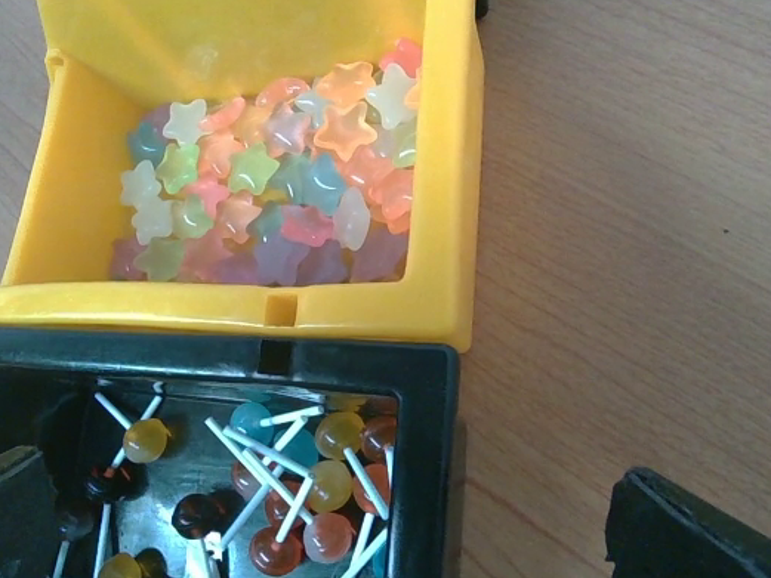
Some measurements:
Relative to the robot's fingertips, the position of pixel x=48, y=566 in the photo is lower.
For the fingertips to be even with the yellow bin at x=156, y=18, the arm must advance 14cm.
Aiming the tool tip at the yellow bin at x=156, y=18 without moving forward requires 6cm to the left and 7cm up.
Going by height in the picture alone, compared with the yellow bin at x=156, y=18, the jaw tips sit lower.
